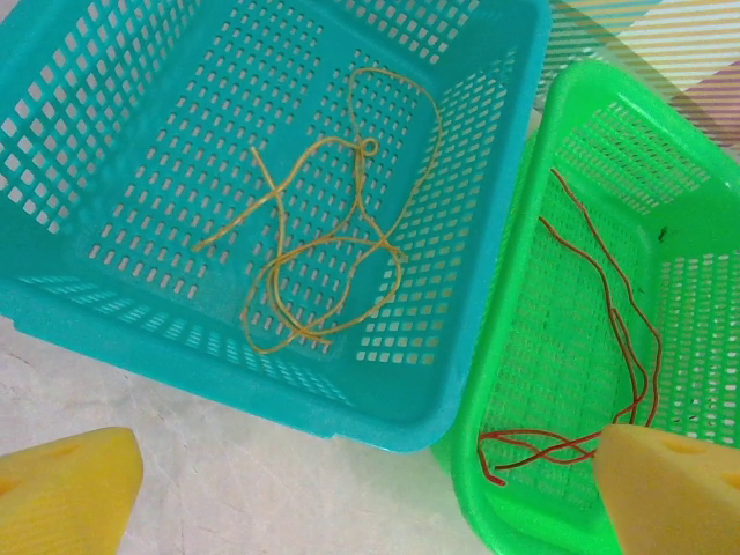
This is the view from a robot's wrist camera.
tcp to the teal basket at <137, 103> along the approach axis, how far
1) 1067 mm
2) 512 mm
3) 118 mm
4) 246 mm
4

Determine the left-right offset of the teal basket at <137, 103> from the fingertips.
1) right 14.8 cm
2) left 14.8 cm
2

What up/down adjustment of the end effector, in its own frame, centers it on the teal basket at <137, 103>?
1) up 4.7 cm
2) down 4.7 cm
1

